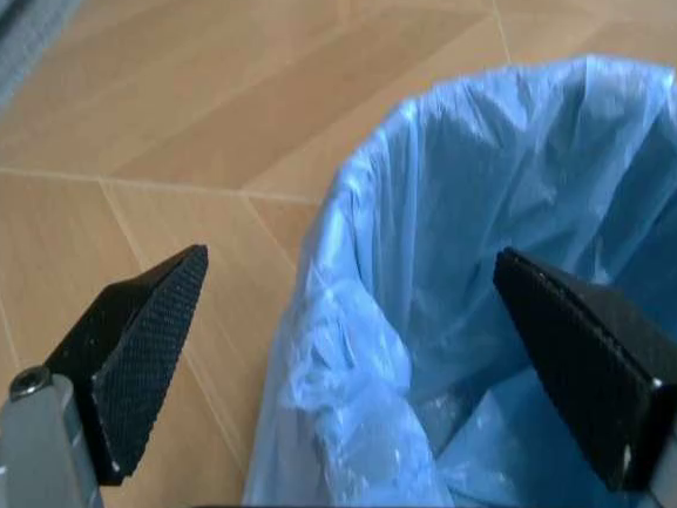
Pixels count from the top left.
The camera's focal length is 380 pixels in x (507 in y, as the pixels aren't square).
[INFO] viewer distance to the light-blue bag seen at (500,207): 21.8 centimetres
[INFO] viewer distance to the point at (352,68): 62.5 centimetres
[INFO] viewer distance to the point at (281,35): 66.1 centimetres
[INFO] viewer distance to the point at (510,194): 21.5 centimetres
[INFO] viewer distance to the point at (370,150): 18.4 centimetres
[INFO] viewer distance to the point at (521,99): 20.6 centimetres
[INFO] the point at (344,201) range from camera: 16.2 centimetres
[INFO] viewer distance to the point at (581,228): 21.1 centimetres
